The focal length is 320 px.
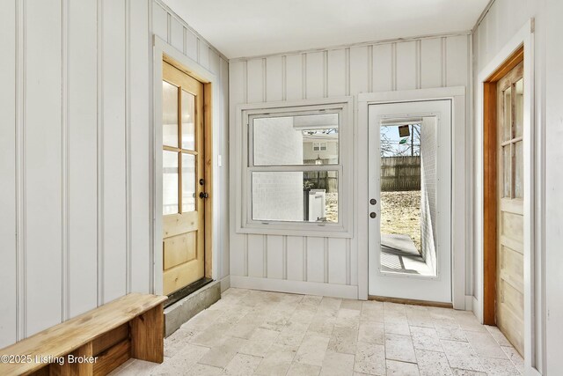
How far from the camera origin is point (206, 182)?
10.7 feet

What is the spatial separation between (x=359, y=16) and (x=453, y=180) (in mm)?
1679

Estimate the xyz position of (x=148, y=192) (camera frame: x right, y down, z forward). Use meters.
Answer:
(-0.98, 0.03, 2.37)

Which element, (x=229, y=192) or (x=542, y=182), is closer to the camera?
(x=542, y=182)

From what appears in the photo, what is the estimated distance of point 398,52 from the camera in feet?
10.2

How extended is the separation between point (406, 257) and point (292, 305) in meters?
1.19

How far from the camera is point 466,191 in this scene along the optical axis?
115 inches

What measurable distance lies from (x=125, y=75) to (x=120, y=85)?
0.10 metres

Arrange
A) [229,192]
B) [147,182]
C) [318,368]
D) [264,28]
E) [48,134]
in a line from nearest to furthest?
[48,134], [318,368], [147,182], [264,28], [229,192]

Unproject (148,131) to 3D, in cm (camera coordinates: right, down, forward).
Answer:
(-98, -42, 237)

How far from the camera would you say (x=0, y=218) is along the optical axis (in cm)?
145

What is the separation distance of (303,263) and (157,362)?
5.64ft

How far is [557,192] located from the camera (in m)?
1.56

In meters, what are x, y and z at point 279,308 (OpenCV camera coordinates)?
(-0.02, 1.11, 2.97)

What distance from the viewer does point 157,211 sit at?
96.7 inches

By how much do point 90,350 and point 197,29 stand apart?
8.58ft

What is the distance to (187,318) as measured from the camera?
267cm

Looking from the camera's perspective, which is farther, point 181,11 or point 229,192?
point 229,192

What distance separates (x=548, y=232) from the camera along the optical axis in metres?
1.64

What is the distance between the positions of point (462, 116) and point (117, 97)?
2.84 m

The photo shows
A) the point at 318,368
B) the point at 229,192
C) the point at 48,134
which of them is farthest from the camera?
the point at 229,192

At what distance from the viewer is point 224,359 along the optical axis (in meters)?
2.09
